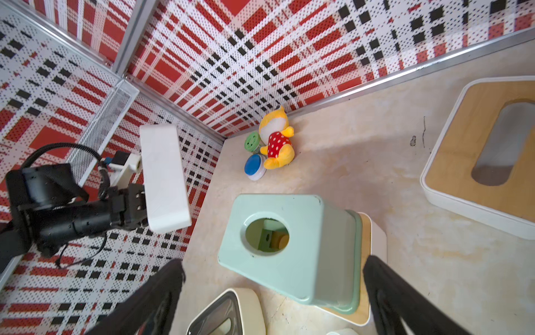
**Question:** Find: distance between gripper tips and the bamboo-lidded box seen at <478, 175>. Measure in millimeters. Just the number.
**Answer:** 317

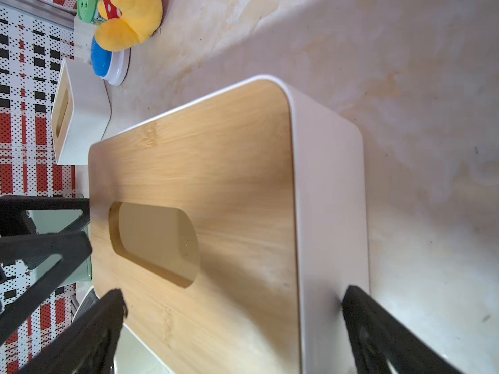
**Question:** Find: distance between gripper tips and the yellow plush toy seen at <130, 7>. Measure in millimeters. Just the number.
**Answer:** 295

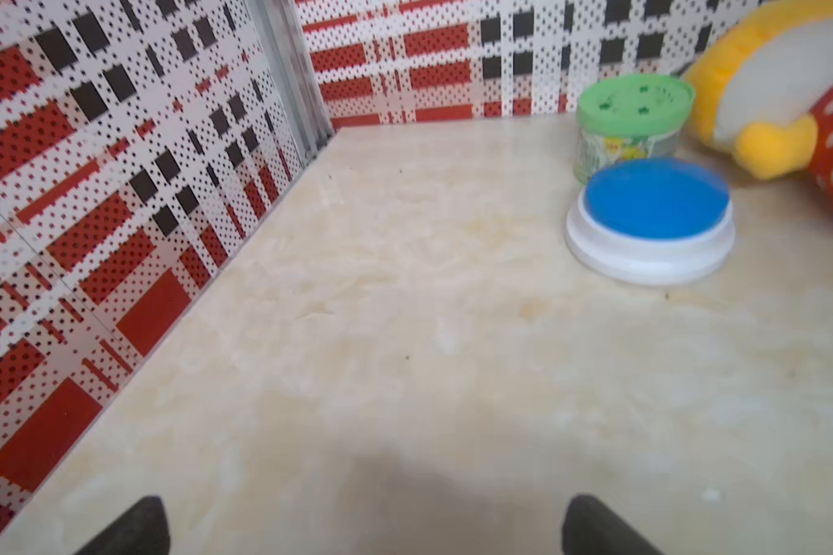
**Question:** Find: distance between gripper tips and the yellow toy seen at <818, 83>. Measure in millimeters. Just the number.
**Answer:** 333

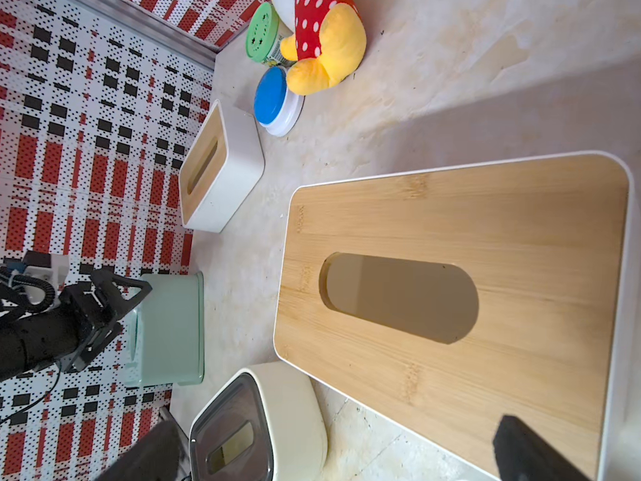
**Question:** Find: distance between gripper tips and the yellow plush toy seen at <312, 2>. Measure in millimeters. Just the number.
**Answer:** 382

